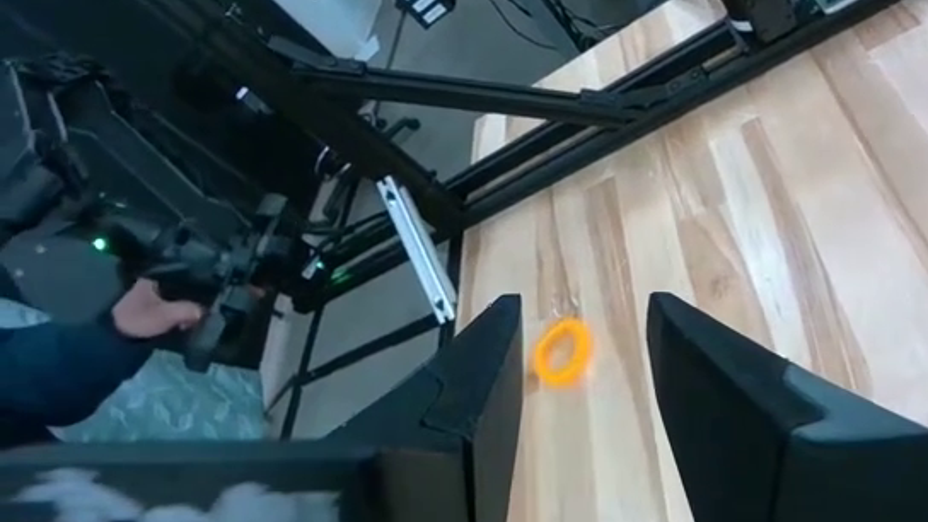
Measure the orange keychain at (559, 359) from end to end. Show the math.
Real size ≈ 5.5 cm
Edges: (547, 385), (579, 320)
Apparent size = √((579 − 547)² + (385 − 320)²) = 72 px
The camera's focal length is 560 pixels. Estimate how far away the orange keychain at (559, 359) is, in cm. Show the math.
Distance = focal length × real size ÷ apparent size = 560 × 5.5 ÷ 72 = 42.8 cm
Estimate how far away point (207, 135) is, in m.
2.629
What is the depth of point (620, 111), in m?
0.493
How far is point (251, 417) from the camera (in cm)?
219.3
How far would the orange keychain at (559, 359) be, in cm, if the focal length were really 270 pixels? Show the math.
Distance = focal length × real size ÷ apparent size = 270 × 5.5 ÷ 72 = 20.6 cm
